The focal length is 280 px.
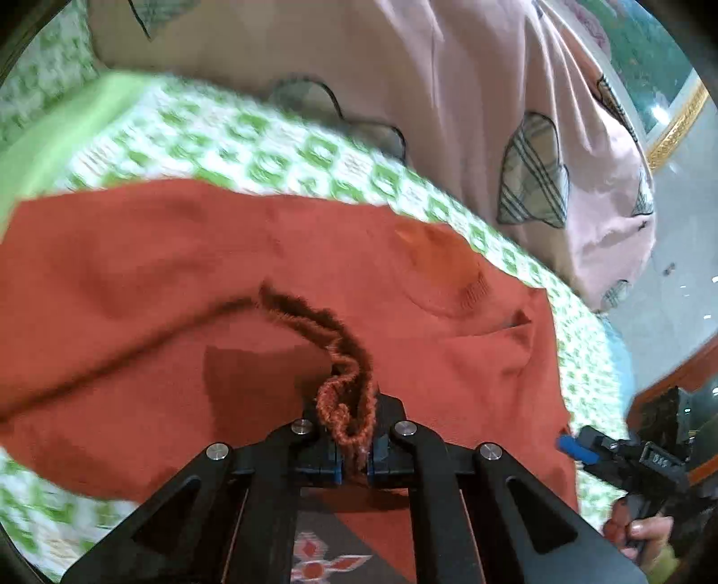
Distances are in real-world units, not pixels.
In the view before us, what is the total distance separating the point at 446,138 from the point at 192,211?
286mm

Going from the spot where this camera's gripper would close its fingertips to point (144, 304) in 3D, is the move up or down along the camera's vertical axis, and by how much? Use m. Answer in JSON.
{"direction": "up", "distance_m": 0.034}

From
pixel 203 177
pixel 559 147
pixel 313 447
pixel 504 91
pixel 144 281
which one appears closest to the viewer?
pixel 313 447

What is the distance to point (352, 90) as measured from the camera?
0.24 meters

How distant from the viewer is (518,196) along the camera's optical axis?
337 mm

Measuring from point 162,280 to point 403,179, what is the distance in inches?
10.25

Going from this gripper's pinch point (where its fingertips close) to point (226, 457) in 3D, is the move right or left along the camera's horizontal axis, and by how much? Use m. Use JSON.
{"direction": "left", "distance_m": 0.035}

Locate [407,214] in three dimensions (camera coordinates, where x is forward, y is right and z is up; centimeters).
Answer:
(27.1, 5.4, 8.9)

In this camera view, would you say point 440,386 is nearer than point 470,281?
Yes

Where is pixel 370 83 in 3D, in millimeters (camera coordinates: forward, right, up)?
(230, 18, 233)

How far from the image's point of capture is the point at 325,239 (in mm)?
206

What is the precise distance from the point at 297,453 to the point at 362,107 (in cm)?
32.1

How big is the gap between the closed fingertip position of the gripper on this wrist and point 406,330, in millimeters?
87

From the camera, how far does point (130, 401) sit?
10.0cm

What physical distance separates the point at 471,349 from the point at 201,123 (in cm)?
33.0

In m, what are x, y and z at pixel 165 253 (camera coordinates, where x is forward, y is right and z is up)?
(0.128, -0.106, 0.027)

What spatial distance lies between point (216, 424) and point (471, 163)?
377 millimetres

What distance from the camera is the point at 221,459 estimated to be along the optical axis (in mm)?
61

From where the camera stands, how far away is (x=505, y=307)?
27.1 centimetres

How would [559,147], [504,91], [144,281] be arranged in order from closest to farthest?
1. [144,281]
2. [504,91]
3. [559,147]

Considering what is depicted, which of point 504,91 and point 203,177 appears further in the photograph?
point 504,91

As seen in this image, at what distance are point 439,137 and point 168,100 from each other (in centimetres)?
31.3

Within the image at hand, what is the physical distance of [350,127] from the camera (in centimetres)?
27.8

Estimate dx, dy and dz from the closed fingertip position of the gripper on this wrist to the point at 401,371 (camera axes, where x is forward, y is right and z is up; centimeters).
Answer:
(6.0, 3.4, -1.4)

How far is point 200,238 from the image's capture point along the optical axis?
0.476ft

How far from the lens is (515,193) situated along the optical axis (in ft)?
1.09

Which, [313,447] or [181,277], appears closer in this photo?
[313,447]
